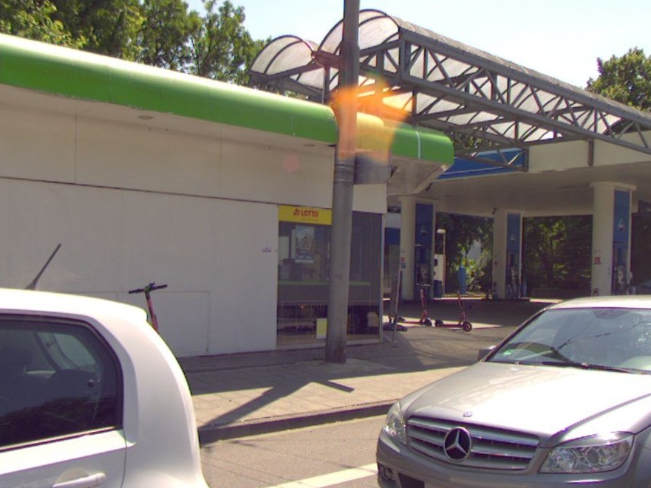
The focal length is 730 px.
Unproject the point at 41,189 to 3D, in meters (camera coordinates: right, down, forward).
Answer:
(-3.75, -0.70, 9.40)

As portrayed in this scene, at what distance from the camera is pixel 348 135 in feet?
38.1

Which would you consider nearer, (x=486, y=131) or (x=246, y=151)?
(x=246, y=151)

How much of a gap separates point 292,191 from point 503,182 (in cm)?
1811

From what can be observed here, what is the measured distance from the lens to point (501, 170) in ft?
84.6

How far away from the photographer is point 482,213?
146ft

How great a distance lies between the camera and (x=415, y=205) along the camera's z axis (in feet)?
111

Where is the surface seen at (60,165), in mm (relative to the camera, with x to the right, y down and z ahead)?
(-3543, -1005, 9541)

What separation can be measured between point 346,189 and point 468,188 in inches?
795

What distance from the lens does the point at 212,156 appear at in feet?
37.3

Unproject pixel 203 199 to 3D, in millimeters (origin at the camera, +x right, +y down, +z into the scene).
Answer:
(-1904, -660, 11256)

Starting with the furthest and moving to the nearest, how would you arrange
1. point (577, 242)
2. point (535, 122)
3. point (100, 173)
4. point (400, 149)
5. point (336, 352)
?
point (577, 242) → point (535, 122) → point (400, 149) → point (336, 352) → point (100, 173)

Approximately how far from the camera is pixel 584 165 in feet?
79.7

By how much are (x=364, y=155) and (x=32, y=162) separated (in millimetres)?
5091

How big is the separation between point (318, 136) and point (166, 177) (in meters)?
2.40

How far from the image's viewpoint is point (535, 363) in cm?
504

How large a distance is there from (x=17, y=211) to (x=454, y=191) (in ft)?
81.7

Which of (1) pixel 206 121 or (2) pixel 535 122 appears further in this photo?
(2) pixel 535 122

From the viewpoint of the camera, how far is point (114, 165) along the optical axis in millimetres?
10120

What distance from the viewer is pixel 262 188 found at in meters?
12.0

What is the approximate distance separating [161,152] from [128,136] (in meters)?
0.60

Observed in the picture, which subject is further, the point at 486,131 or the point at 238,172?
the point at 486,131

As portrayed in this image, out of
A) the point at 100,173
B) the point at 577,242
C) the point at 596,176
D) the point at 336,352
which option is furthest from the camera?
the point at 577,242
